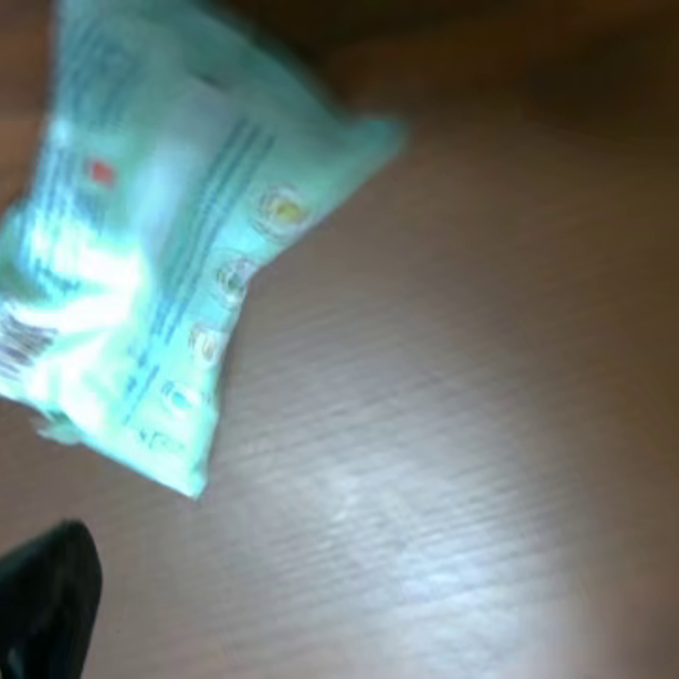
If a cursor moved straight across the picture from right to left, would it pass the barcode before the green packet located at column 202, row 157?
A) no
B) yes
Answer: A
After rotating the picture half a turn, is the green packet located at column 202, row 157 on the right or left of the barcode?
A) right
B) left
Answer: B
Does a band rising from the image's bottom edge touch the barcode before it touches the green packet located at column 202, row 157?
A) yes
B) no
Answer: A
